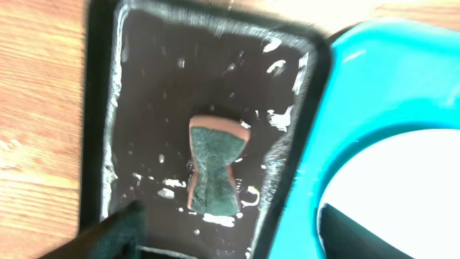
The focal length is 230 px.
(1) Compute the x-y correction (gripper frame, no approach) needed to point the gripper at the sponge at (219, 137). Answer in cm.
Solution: left by 0.9, down by 2.3
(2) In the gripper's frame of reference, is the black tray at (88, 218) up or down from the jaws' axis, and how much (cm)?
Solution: down by 11.3
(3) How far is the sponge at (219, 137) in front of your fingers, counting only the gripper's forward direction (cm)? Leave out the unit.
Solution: 10.9
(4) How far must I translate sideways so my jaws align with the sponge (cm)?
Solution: left by 0.9
